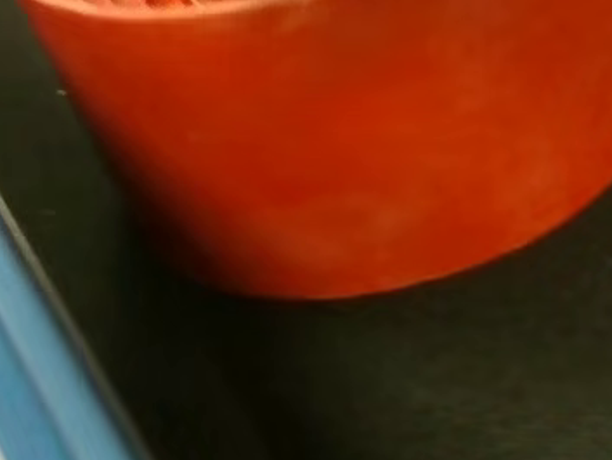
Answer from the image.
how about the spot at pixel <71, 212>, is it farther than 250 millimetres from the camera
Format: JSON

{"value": false}

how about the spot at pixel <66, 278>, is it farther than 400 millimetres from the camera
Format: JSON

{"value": false}

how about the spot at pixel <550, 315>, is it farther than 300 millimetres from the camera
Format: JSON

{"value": false}

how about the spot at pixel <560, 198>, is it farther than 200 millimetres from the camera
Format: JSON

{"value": false}

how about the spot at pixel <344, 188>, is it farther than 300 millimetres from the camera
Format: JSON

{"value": false}

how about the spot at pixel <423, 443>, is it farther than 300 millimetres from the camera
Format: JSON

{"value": false}

